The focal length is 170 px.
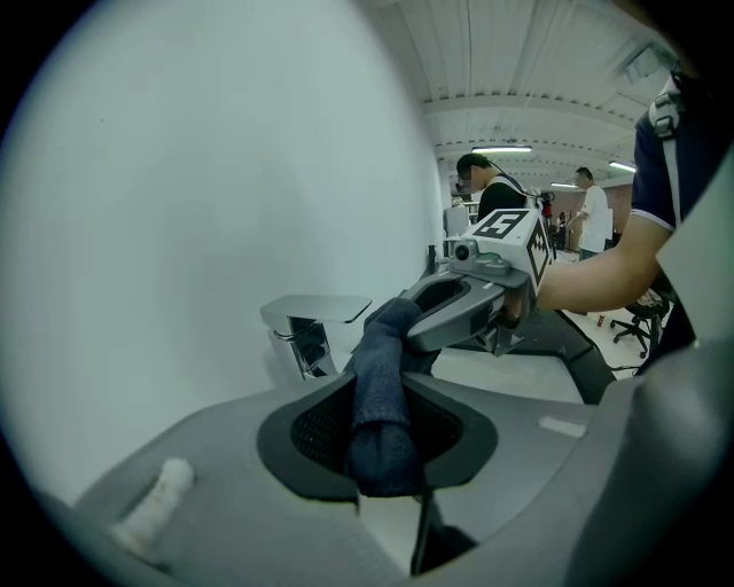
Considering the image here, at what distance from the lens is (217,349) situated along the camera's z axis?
13.3 centimetres

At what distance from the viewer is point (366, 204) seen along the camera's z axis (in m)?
0.411

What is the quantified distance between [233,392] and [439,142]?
4532 mm

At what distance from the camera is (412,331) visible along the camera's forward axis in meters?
0.130

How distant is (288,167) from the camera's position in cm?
20.0

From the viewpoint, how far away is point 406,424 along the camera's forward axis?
0.077 m

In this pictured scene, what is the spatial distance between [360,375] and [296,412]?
4.8 centimetres

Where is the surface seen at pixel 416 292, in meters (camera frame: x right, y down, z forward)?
(0.050, 0.002, 0.178)

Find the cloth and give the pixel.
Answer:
[383,343]

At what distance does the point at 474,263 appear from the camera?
16.3 centimetres

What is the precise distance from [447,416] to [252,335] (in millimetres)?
198

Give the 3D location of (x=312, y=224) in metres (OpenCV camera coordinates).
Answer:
(-0.088, -0.105, 0.254)

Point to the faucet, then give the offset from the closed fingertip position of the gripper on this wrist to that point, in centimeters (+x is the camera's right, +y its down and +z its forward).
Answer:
(306, 328), offset (-6.0, -2.2, 2.8)

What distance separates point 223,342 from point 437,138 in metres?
4.316

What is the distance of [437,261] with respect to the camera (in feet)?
4.387

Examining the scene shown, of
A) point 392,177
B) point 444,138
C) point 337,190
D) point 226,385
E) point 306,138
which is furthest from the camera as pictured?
point 444,138

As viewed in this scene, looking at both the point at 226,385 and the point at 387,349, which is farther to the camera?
the point at 226,385

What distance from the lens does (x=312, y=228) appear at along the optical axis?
25.4 cm

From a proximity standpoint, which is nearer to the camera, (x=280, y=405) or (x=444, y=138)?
(x=280, y=405)
